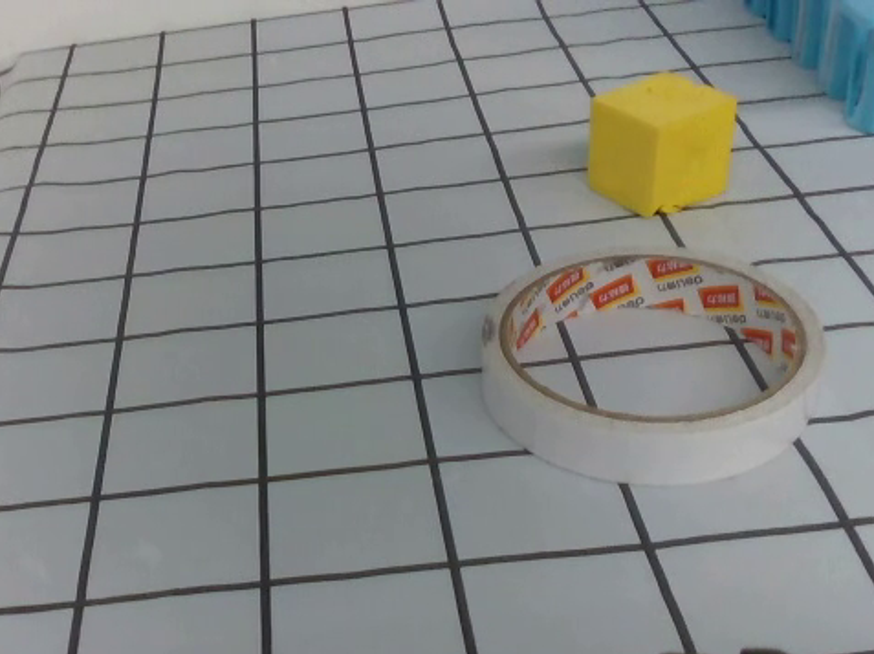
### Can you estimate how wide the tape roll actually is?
94 millimetres

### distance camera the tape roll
309 millimetres

